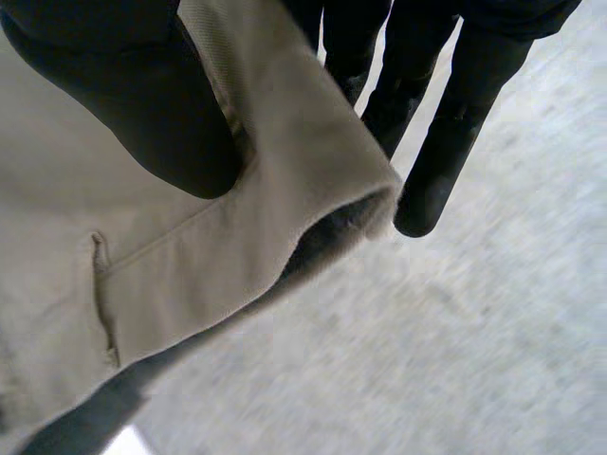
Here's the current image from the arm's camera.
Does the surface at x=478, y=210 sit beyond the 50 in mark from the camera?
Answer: No
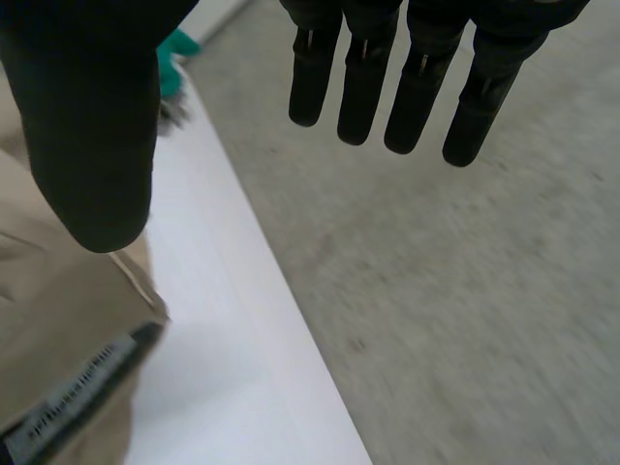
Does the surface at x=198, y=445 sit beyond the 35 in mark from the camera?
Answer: No
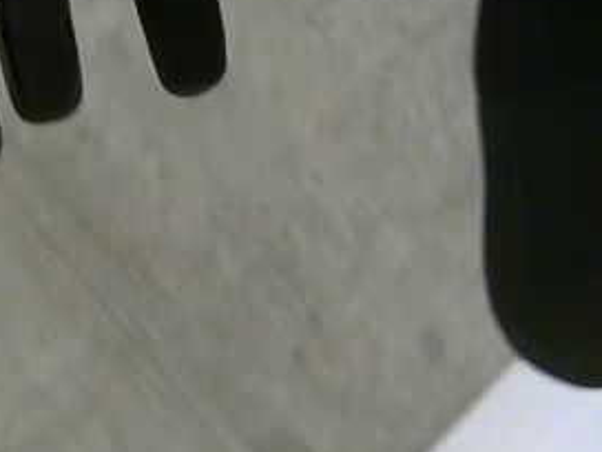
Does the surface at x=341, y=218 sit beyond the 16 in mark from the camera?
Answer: Yes
